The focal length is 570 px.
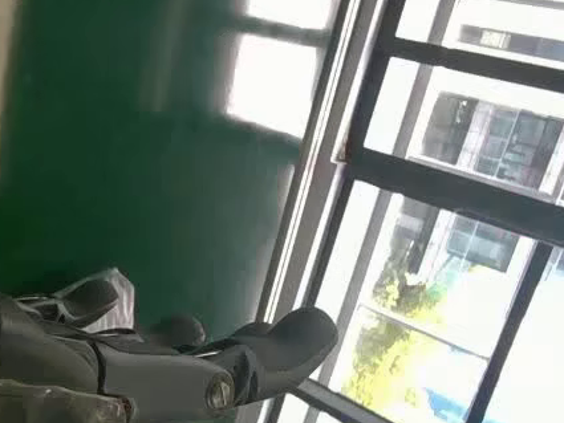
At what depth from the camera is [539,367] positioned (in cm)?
282.2

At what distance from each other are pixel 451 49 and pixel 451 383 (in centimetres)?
161.8

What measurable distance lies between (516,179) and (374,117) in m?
0.718

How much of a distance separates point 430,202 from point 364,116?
0.551 meters

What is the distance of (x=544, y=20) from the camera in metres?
2.737

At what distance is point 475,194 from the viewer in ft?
9.418

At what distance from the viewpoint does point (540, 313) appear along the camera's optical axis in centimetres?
281.6

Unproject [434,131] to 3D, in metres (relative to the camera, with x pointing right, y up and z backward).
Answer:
(0.730, 0.396, -2.959)

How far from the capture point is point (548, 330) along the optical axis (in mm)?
2805

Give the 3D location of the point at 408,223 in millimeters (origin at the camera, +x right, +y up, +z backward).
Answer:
(612, -55, -3025)

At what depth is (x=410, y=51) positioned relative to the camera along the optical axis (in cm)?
294.4

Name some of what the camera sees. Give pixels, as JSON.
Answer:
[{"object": "package", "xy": [122, 312]}]

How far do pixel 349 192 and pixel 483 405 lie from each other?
1.182 metres

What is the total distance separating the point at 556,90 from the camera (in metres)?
2.737

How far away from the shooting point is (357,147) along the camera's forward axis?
3.088 m
